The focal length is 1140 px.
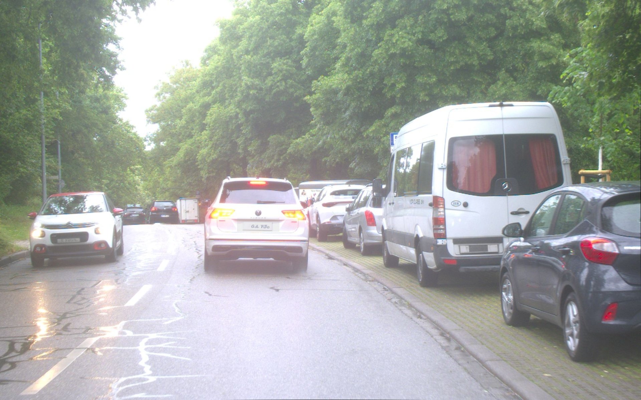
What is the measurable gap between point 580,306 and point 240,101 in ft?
206

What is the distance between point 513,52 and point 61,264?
19681 millimetres

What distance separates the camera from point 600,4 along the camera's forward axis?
42.8ft

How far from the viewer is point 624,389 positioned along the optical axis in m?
8.51

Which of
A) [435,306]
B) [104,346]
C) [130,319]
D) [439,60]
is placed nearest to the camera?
[104,346]

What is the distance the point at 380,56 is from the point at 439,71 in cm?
235

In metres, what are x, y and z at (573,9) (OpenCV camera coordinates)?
(3.02, -2.20, 13.57)

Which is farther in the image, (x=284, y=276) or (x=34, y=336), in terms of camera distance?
(x=284, y=276)

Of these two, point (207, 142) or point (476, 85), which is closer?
point (476, 85)

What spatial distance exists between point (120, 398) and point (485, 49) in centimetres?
3131

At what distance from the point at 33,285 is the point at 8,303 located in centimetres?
314

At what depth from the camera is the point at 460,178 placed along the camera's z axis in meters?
15.3

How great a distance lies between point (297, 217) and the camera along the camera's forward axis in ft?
61.9

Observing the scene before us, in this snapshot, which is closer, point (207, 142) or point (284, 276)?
point (284, 276)

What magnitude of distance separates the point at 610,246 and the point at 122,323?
5.74 metres

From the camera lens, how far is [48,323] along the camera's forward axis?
1298 cm

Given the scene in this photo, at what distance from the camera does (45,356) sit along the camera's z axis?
1030 cm

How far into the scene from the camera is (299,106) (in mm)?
63246

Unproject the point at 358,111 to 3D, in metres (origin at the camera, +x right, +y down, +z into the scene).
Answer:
(1.41, -2.95, 40.27)

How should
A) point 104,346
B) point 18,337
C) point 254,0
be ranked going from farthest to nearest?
point 254,0
point 18,337
point 104,346

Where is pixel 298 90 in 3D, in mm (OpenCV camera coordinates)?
(-1069, -5684, 61913)

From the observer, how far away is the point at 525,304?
11427 mm

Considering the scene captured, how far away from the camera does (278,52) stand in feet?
207
